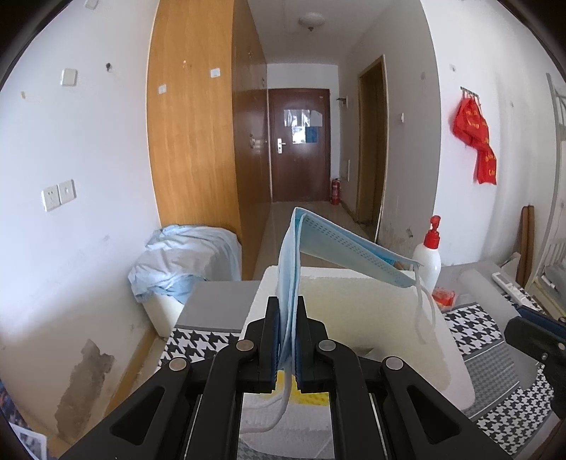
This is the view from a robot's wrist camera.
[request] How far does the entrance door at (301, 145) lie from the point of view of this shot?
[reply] 341.4 centimeters.
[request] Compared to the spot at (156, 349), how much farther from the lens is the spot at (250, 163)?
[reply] 62.5 centimeters.
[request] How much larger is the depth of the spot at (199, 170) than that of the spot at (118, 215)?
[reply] 29.8 centimeters.
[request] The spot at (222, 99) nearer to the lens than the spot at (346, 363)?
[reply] No.
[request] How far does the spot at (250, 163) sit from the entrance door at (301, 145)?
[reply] 207.7 centimeters.
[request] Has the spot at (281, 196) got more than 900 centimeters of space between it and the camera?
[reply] No.
